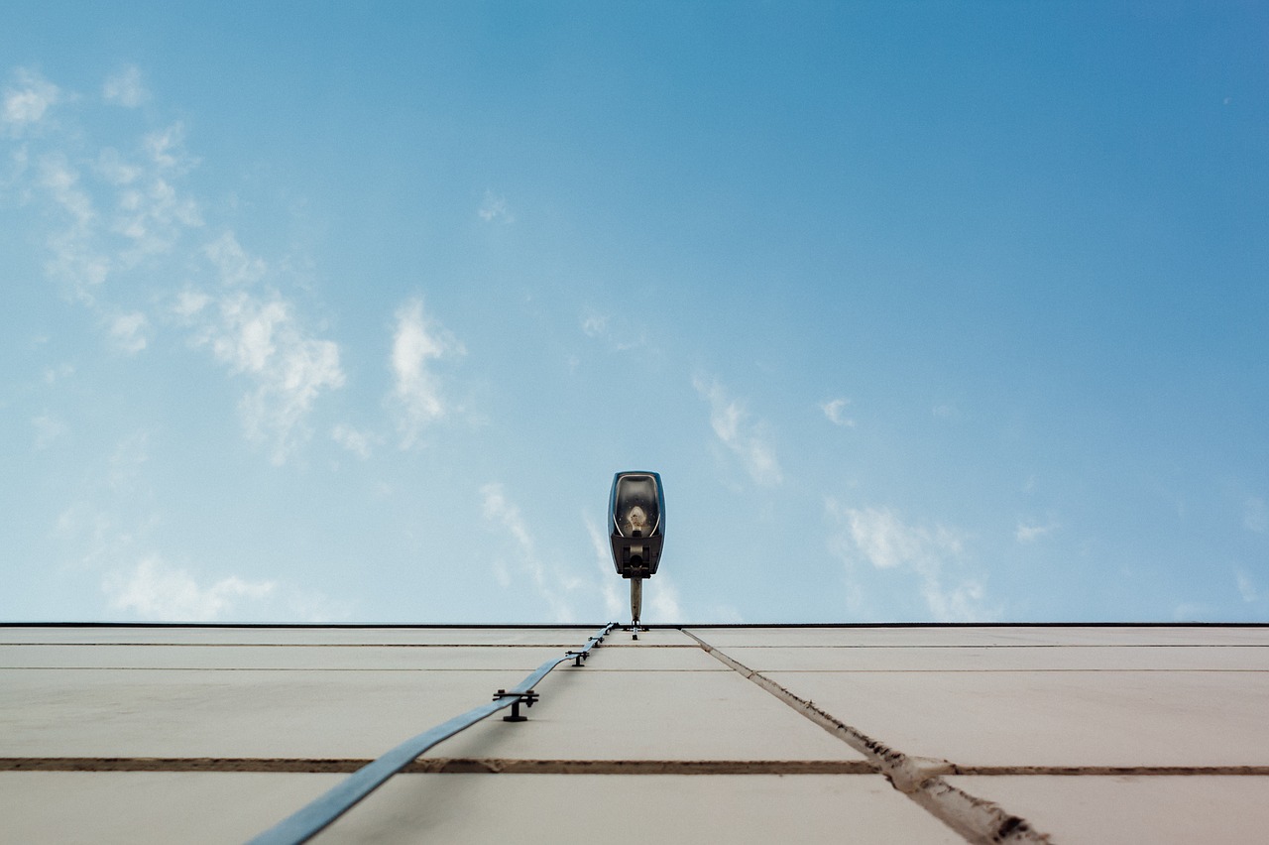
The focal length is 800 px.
The street lamp measures 0.3m across.
The true length of the street lamp, not its pixel size, is 0.9m.
The camera sees the street lamp at a depth of 4.4m.
